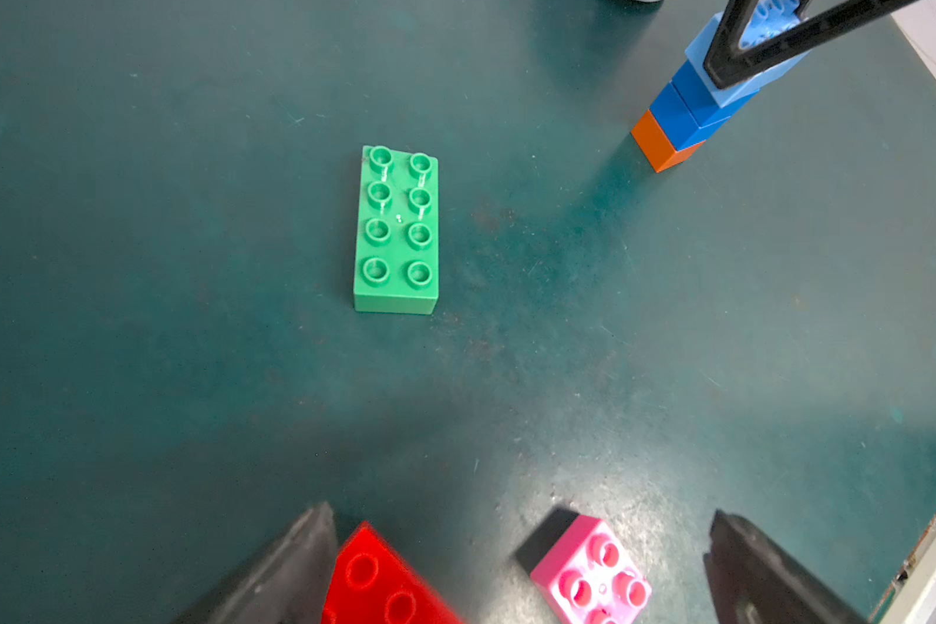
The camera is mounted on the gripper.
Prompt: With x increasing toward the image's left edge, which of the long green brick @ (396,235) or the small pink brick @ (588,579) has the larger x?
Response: the long green brick

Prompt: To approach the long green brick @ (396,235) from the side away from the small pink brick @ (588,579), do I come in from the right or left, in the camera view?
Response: left

